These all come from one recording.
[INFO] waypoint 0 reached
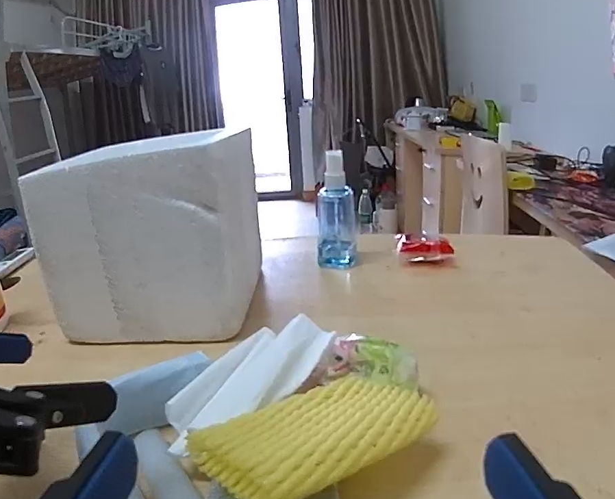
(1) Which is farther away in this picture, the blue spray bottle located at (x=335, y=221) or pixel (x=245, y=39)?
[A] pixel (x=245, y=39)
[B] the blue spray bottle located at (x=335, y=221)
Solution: [A]
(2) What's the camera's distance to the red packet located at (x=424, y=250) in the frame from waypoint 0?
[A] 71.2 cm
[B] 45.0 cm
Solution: [B]
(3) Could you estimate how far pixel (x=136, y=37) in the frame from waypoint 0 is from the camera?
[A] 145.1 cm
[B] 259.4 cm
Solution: [B]
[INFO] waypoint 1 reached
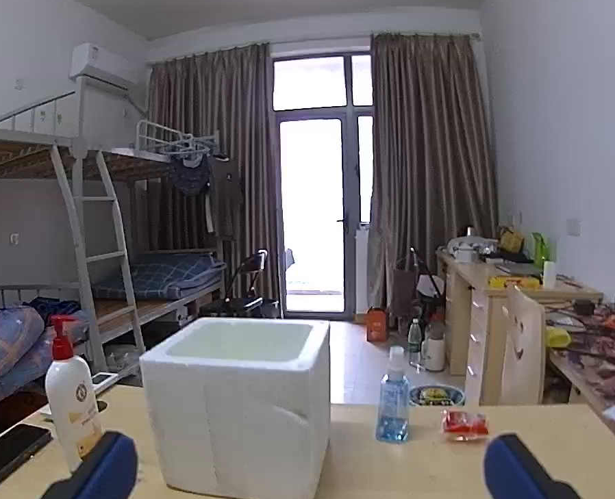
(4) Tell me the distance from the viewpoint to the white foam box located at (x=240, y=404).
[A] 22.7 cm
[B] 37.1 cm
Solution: [B]
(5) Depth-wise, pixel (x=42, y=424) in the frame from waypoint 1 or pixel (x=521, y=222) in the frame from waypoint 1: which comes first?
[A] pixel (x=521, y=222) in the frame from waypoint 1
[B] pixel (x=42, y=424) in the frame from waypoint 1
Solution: [B]
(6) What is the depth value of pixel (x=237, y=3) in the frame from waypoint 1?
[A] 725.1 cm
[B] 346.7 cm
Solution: [B]
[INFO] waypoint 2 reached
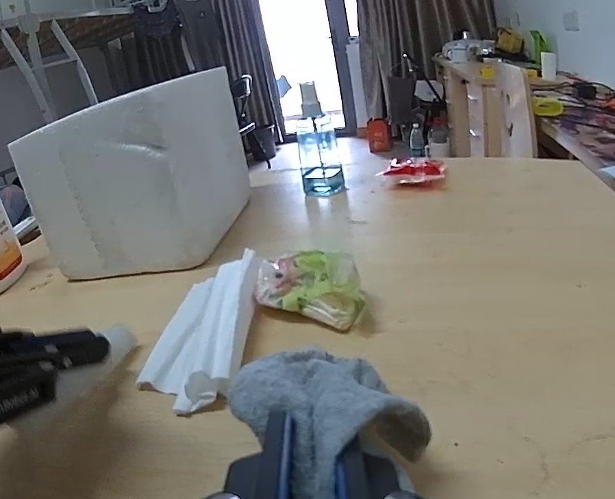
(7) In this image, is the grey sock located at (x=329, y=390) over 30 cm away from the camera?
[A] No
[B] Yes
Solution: [A]
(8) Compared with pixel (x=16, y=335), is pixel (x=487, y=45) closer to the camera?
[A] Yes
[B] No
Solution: [B]
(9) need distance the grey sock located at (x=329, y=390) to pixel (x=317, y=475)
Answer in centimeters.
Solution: 2.7 cm
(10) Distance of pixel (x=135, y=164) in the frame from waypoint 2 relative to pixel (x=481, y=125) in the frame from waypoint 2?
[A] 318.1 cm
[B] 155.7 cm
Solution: [B]
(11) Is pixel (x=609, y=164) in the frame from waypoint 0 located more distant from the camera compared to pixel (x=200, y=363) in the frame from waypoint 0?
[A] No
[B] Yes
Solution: [B]
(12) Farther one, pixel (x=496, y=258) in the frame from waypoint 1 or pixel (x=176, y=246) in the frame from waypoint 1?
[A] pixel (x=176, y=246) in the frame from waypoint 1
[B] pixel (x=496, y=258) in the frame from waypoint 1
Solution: [A]
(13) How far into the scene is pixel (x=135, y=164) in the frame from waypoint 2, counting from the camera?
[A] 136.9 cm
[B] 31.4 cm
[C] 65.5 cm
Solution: [B]
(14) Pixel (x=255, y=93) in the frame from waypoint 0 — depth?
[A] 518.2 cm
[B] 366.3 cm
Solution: [B]
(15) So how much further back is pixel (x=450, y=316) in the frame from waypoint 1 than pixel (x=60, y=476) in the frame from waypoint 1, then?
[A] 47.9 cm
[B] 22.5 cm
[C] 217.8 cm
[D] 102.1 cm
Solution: [C]
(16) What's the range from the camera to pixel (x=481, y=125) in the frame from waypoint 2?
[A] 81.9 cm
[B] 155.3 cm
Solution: [B]
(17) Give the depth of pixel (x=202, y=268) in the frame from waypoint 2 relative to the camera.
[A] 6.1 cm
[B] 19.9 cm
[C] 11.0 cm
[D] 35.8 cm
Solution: [D]
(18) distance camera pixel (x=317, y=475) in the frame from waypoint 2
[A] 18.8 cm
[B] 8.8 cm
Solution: [B]
